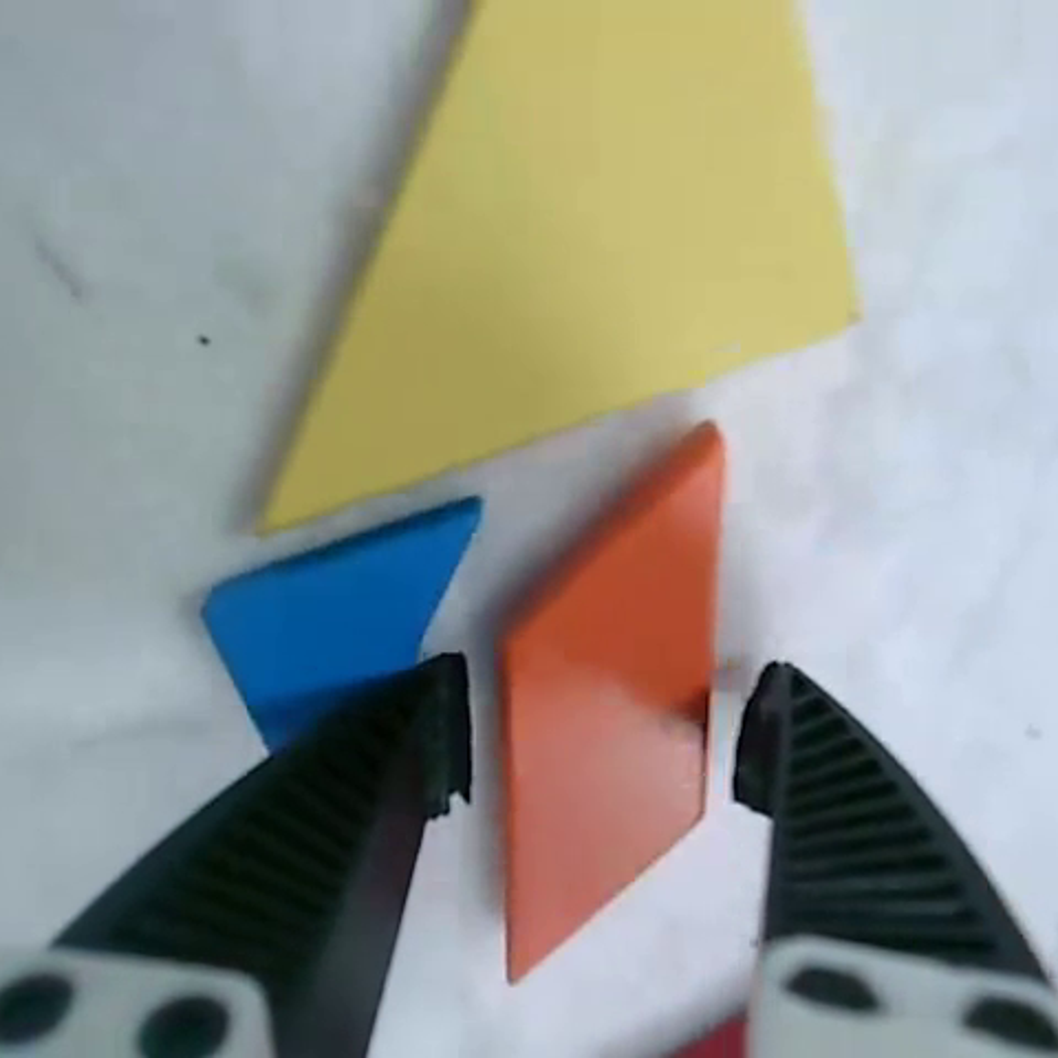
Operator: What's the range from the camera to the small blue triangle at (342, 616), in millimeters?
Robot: 112 millimeters
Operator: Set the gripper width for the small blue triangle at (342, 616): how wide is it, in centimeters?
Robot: 1.7 centimeters
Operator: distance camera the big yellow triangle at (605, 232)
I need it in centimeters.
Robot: 9.6 centimeters
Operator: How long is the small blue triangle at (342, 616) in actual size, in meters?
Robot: 0.030 meters
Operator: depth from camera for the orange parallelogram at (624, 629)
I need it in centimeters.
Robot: 11.0 centimeters
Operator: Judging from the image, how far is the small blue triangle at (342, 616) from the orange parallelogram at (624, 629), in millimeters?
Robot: 32 millimeters
